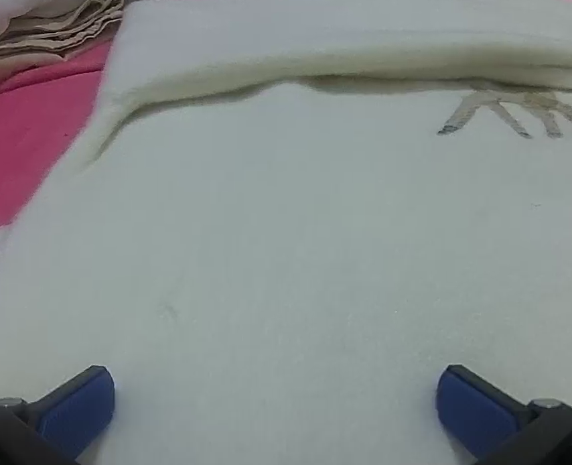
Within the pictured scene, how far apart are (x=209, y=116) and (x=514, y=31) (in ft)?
0.638

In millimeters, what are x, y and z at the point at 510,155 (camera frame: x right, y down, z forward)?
(105, -37, 216)

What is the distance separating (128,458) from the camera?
0.125 m

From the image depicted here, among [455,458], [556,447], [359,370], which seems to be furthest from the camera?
[359,370]

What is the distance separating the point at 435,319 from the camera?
6.12 inches

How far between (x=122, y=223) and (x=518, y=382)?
0.161m

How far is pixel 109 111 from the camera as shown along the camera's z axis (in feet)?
0.861

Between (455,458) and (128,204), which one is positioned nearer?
(455,458)

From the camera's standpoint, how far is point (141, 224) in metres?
0.200

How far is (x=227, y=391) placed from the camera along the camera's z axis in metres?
0.142

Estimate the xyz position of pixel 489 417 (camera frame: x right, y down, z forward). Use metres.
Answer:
(0.048, 0.043, 0.105)

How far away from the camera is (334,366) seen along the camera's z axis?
0.146 m

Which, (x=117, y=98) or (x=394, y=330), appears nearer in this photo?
(x=394, y=330)

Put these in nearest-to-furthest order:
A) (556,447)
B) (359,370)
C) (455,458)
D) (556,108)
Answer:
(556,447)
(455,458)
(359,370)
(556,108)

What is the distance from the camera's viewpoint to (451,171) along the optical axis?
20.9 centimetres

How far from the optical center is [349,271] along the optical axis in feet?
0.567

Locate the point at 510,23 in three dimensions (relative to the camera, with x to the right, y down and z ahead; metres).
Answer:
(0.147, -0.138, 0.284)

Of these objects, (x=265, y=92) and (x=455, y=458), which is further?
(x=265, y=92)

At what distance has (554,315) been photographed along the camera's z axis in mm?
152

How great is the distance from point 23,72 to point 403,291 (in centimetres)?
34.5

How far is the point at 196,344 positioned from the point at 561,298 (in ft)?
0.415

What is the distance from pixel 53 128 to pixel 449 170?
0.231 meters

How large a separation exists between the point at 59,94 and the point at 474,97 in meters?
0.275
